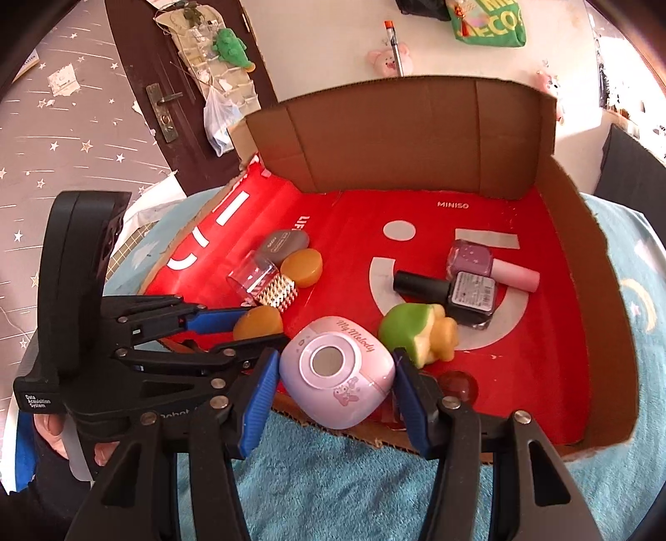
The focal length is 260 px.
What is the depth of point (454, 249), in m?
0.184
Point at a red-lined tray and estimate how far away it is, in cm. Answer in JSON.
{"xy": [528, 361], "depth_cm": 12.8}
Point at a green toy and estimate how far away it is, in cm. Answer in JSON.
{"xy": [421, 329], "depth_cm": 13.1}
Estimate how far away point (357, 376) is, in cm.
9.5
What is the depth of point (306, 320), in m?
0.198
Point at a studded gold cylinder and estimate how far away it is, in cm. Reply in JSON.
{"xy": [278, 294], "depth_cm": 20.0}
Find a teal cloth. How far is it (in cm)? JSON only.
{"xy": [306, 485], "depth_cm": 12.1}
